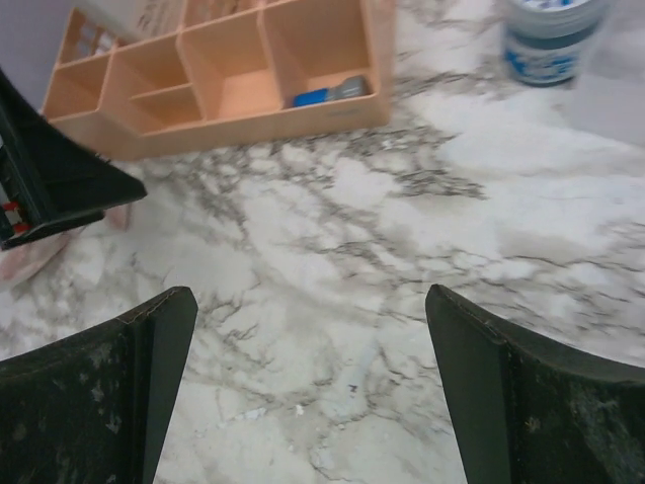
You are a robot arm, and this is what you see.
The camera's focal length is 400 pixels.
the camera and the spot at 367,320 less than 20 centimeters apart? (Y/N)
N.
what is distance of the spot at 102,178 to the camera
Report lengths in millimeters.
Depth: 287 millimeters.
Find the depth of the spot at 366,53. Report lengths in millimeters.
Maybe 332 millimeters.
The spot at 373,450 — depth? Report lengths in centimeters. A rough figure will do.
Maybe 27 centimeters.
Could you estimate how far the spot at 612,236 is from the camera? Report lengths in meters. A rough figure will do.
Somewhere near 0.25 meters.
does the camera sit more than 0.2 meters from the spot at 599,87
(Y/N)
Y.
